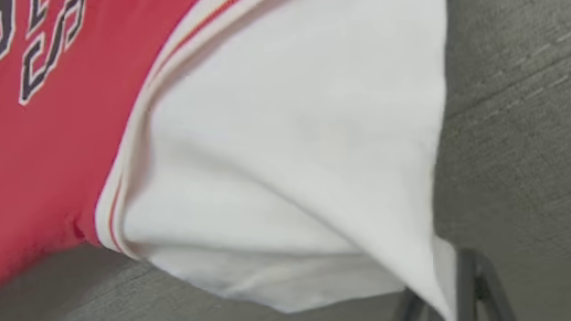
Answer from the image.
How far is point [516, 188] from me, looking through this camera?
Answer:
about 13.9 cm
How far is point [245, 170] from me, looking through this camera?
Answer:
about 13.2 cm
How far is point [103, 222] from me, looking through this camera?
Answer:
about 17.3 cm
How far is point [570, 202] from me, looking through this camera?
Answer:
about 13.7 cm
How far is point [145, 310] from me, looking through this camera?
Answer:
about 25.2 cm
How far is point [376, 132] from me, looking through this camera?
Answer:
about 11.4 cm
